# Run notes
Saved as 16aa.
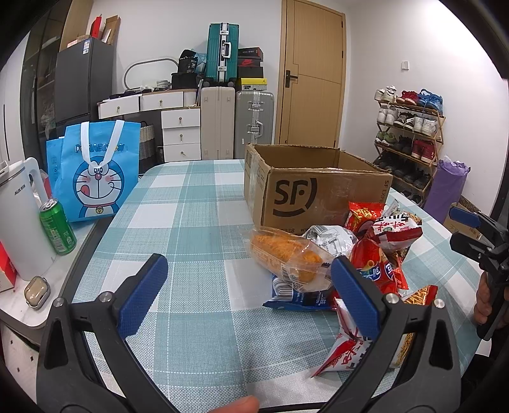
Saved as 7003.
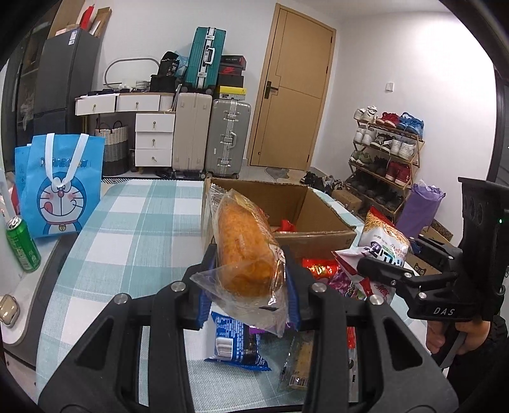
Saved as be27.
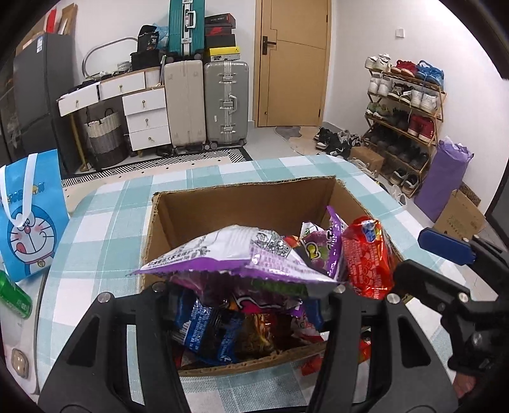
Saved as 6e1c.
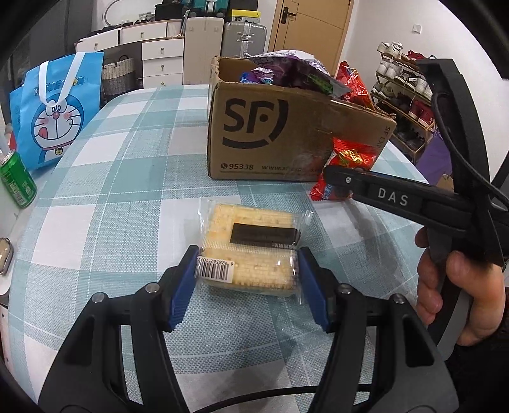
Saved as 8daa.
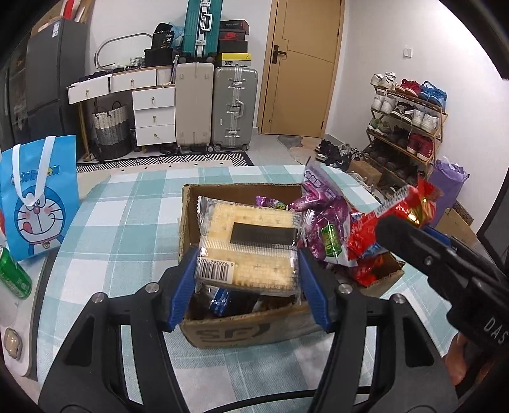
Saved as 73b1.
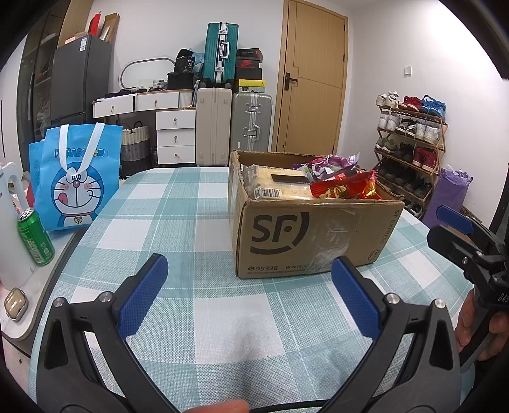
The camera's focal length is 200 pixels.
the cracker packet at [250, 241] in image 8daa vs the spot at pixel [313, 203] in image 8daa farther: The spot at pixel [313, 203] in image 8daa.
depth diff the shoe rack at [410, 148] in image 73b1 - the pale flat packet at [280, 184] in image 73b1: 1073 millimetres.
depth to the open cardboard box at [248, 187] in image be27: 203 millimetres.
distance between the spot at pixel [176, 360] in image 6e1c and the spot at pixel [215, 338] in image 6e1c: 34 millimetres.
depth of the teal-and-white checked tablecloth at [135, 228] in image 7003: 346 millimetres.
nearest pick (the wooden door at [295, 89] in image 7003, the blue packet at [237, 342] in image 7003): The blue packet.
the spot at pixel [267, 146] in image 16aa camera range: 371 millimetres.
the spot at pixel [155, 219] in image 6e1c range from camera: 170 millimetres.
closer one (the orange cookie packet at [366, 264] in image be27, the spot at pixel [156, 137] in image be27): The orange cookie packet at [366, 264] in image be27.
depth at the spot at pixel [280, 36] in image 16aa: 1779 millimetres.
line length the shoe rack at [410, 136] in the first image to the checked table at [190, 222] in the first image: 1991 millimetres.
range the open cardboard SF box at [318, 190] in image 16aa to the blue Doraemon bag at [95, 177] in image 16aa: 509 millimetres.
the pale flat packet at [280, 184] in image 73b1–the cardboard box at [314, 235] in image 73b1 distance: 65 millimetres.
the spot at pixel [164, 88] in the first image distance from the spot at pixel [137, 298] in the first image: 2040 millimetres.
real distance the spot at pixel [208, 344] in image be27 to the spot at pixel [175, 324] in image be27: 70 millimetres.
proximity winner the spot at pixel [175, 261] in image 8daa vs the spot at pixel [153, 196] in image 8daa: The spot at pixel [175, 261] in image 8daa.
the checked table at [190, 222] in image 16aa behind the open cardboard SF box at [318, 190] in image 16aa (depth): 76 millimetres.
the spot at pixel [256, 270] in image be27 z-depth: 67 millimetres.
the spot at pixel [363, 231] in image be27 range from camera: 114 millimetres.
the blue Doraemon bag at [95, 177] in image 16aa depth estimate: 387 millimetres.
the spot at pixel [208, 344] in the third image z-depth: 110 millimetres.
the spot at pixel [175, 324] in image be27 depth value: 64 millimetres.
